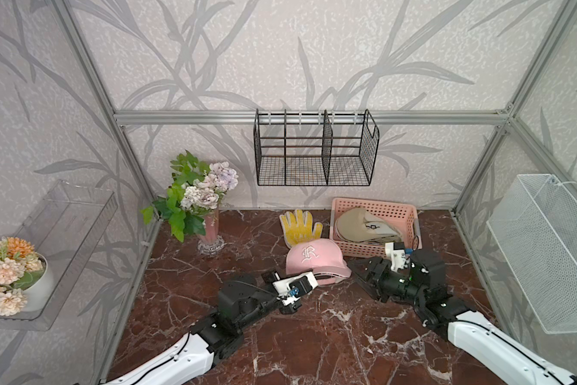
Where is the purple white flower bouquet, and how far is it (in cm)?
(197, 188), 85.2 cm
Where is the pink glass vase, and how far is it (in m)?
(211, 244), 1.086 m
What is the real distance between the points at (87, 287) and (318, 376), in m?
0.679
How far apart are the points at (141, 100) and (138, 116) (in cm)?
4.7
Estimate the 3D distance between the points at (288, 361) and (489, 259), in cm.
77.8
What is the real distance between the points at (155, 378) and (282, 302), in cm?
26.6
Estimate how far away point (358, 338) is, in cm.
90.8
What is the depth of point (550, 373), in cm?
44.9
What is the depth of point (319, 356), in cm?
87.8
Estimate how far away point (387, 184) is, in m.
1.201
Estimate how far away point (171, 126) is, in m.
1.003
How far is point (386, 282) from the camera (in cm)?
71.5
